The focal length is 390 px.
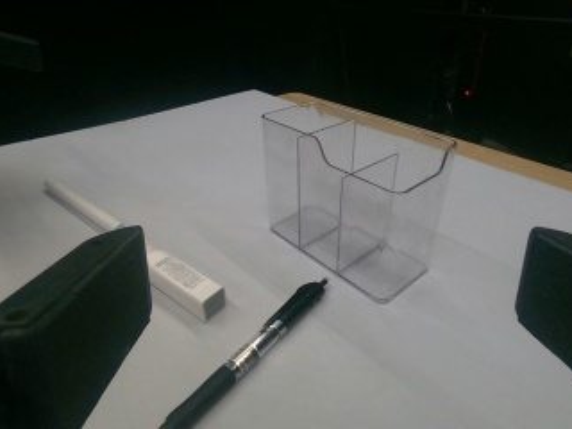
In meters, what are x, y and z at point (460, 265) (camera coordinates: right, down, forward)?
(0.133, 0.039, 0.296)

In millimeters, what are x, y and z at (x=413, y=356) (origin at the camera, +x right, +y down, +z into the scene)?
(74, 83, 225)

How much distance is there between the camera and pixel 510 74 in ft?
6.075

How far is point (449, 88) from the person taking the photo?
2014mm

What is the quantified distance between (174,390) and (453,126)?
219.5 cm

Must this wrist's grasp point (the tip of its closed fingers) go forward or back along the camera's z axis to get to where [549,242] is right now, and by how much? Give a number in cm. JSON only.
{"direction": "back", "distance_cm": 3.3}

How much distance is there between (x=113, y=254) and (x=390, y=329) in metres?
0.206

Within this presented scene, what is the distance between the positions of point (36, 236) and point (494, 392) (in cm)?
35.9

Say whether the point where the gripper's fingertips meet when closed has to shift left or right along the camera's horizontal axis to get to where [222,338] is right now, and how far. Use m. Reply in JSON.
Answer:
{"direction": "left", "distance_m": 0.049}

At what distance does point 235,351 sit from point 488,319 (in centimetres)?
16.3

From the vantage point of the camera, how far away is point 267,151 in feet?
0.969

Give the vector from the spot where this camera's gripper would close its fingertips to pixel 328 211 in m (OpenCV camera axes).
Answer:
(0.019, -0.008, 0.153)

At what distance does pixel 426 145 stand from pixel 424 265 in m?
0.086

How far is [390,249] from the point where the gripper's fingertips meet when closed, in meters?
0.135

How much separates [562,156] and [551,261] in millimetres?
1976

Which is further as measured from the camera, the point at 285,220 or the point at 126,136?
the point at 126,136

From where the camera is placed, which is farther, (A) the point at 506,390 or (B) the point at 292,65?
(B) the point at 292,65

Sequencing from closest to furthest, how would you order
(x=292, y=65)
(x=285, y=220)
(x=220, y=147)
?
(x=285, y=220)
(x=220, y=147)
(x=292, y=65)

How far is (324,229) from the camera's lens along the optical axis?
277 mm

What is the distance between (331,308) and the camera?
25.9cm

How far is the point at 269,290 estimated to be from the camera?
0.274m

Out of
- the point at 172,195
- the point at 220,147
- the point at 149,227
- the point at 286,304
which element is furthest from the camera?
the point at 220,147

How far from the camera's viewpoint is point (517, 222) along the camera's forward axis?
1.124 ft

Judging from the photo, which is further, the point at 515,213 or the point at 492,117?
the point at 492,117

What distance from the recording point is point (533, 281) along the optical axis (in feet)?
0.273

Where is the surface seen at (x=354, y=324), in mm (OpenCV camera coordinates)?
(44, 70, 247)

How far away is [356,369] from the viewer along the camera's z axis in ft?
0.717
